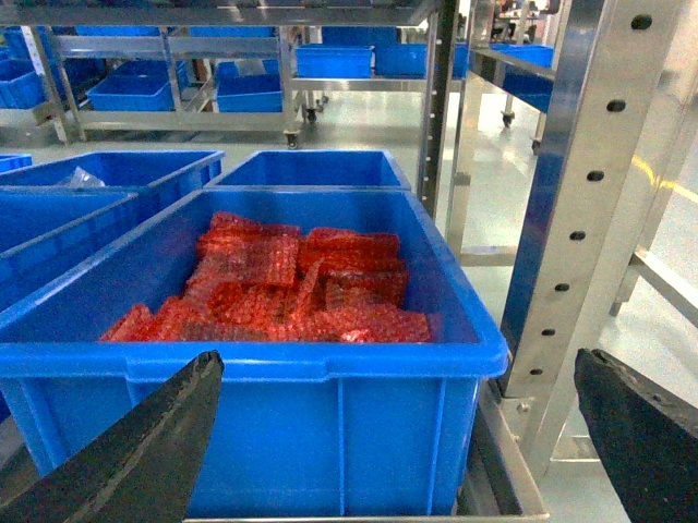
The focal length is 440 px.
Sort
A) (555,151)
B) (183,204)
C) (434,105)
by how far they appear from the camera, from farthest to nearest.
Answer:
1. (434,105)
2. (183,204)
3. (555,151)

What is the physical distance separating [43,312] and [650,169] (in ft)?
1.552

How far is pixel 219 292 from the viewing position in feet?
1.655

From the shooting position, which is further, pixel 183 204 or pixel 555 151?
pixel 183 204

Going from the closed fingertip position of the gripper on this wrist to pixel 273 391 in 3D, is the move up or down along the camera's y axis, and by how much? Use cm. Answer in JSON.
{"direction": "down", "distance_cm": 5.6}

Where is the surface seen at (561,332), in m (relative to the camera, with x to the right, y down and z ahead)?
(0.184, 0.057, 0.392)

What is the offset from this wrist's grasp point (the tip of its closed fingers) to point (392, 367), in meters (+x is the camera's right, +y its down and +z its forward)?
(0.013, 0.036, 0.164)

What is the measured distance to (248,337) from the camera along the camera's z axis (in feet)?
1.408

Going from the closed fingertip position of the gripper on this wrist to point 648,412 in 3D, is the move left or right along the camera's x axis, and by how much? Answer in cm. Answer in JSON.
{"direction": "right", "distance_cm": 4.5}

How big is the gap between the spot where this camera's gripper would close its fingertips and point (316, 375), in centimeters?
16.8

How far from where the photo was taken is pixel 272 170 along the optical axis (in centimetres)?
114.7

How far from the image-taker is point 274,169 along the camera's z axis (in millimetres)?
1148

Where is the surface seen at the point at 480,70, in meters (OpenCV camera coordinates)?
(0.235, -0.381, 0.826)

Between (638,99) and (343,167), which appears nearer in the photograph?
(638,99)

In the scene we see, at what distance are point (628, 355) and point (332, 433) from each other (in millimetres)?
1047

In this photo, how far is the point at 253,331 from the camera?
439 mm

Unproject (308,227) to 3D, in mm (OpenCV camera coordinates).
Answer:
(-79, -71, 717)

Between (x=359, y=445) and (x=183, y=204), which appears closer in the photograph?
(x=359, y=445)

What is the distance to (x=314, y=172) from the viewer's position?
1.151m

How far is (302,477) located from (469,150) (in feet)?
2.652

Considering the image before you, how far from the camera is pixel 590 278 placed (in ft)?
1.186

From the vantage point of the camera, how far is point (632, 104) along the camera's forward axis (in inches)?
11.42

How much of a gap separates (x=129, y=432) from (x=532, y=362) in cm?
40.1

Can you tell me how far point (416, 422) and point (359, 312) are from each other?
16.8 centimetres

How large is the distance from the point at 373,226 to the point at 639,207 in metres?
0.424

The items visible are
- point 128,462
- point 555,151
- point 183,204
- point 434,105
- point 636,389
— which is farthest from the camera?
point 434,105

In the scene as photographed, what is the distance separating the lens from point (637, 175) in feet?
1.084
